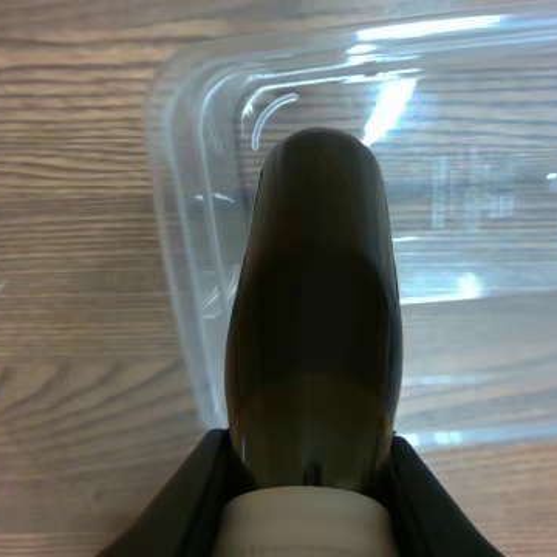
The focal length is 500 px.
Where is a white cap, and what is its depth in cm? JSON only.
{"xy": [282, 520], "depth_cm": 6.7}
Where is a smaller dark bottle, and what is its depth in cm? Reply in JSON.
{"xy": [287, 356], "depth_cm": 8.9}
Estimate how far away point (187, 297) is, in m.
0.260
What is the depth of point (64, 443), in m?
0.291
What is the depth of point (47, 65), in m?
0.220
